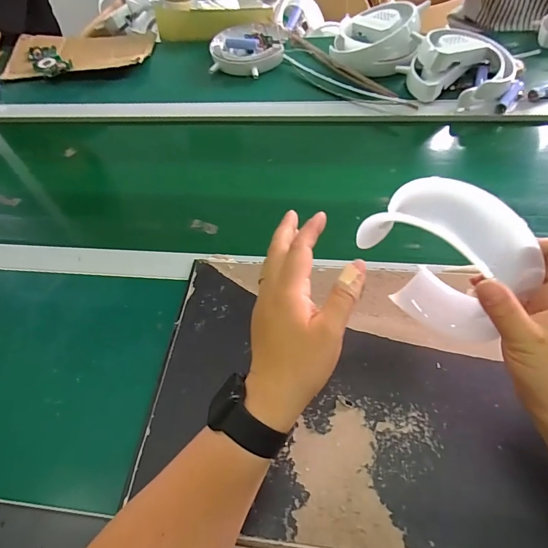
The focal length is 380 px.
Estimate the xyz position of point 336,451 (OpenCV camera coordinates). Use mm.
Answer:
(56, 158, 337)

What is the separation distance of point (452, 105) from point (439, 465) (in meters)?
0.553

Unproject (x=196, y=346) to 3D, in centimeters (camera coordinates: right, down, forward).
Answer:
(-8.4, 7.8, 40.8)

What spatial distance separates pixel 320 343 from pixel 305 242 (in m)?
0.078

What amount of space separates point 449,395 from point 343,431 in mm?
108

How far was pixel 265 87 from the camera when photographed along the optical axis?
0.704 m

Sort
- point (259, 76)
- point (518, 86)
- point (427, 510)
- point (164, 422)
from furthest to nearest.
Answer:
1. point (259, 76)
2. point (518, 86)
3. point (164, 422)
4. point (427, 510)

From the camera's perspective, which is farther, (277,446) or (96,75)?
(96,75)

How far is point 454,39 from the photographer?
622mm

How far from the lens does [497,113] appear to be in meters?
0.602

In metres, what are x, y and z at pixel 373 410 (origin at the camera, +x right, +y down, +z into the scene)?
(0.094, 0.128, 0.355)

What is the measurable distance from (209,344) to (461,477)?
26.2 centimetres

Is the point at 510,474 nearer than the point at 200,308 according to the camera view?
Yes

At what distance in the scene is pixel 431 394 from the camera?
360mm

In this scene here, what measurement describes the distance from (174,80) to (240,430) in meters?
0.706

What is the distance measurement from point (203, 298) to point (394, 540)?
0.954 ft

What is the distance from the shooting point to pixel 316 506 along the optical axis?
31.4 cm

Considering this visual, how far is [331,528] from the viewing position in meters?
0.304

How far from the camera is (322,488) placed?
0.321 metres

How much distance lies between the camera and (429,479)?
319 mm

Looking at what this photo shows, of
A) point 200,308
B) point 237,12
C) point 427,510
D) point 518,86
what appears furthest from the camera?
point 237,12

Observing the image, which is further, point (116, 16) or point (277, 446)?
point (116, 16)

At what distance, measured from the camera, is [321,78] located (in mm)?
694
